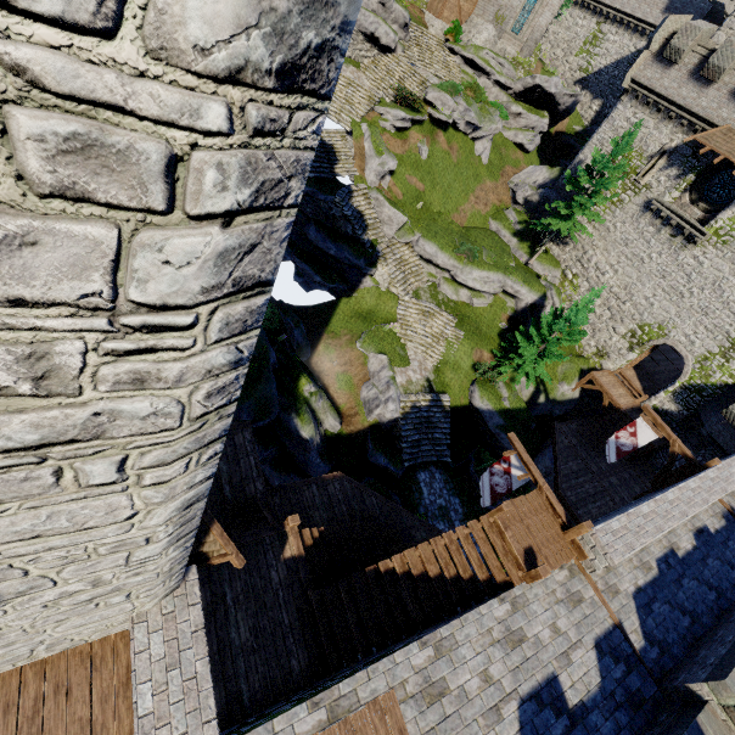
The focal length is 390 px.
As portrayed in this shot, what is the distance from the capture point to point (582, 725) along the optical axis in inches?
337

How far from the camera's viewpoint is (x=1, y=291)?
1.34 meters

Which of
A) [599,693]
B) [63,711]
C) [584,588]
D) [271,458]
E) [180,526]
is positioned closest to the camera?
[180,526]

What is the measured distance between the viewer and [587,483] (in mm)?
23080

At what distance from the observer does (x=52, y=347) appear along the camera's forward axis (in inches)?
63.2

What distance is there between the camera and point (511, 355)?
25401mm

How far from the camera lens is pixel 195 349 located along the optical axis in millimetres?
1960

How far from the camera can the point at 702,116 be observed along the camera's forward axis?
23800 mm

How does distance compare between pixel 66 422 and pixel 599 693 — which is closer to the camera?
pixel 66 422

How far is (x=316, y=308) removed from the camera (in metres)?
25.7

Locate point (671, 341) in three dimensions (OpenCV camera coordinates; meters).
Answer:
(20.20, -1.78, 26.12)

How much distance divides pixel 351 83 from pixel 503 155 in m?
15.7

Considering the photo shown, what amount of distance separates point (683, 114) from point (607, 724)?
32.3 m

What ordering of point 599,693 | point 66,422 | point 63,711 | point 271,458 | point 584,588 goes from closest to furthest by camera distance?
point 66,422 → point 63,711 → point 599,693 → point 584,588 → point 271,458

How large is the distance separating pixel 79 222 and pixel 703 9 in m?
53.9

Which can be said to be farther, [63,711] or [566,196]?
[566,196]

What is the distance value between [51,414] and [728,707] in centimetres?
1373

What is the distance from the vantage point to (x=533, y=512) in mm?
11641

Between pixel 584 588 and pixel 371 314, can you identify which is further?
pixel 371 314

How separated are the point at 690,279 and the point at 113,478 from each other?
3246 cm

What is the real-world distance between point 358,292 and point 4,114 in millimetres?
25991

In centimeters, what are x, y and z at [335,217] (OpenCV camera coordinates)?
(-205, -949, 2434)

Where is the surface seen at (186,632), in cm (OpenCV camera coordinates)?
(-279, 407, 604)
